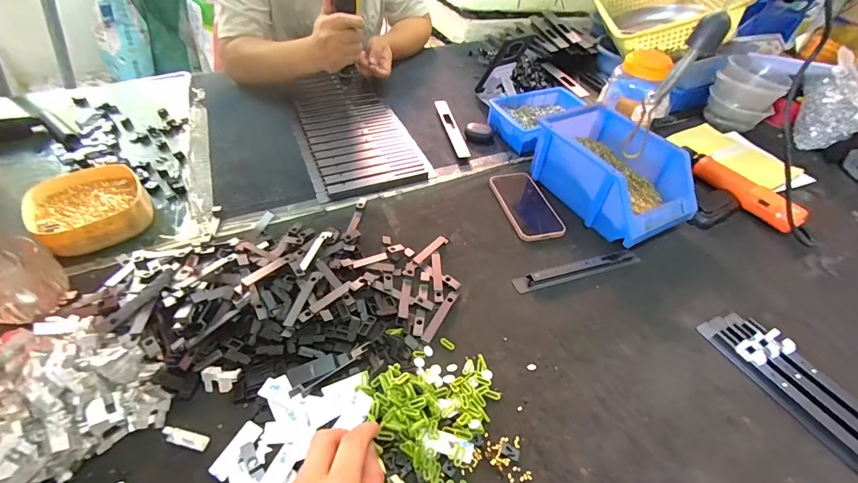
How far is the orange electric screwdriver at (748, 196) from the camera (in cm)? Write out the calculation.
Edge pixels: (683, 147), (809, 215)
Physical size parallel to the image plane ≈ 25.1 cm
Size in pixels = sqrt((809 - 683)^2 + (215 - 147)^2) = 143 px
Focal length ≈ 380 px
Depth = focal length * physical size / size in pixels = 380 * 25.1 / 143 = 66.7 cm
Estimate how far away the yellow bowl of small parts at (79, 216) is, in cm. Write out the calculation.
Edge pixels: (26, 230), (145, 190)
Physical size parallel to the image plane ≈ 19.2 cm
Size in pixels = sqrt((145 - 26)^2 + (230 - 190)^2) = 126 px
Depth = focal length * physical size / size in pixels = 380 * 19.2 / 126 = 57.9 cm
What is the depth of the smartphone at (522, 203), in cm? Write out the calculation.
Edge pixels: (504, 174), (547, 239)
Physical size parallel to the image plane ≈ 13.3 cm
Size in pixels = sqrt((547 - 504)^2 + (239 - 174)^2) = 78 px
Depth = focal length * physical size / size in pixels = 380 * 13.3 / 78 = 64.8 cm
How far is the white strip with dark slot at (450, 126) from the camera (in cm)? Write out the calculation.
Edge pixels: (439, 100), (465, 158)
Physical size parallel to the image plane ≈ 13.5 cm
Size in pixels = sqrt((465 - 439)^2 + (158 - 100)^2) = 64 px
Depth = focal length * physical size / size in pixels = 380 * 13.5 / 64 = 80.2 cm
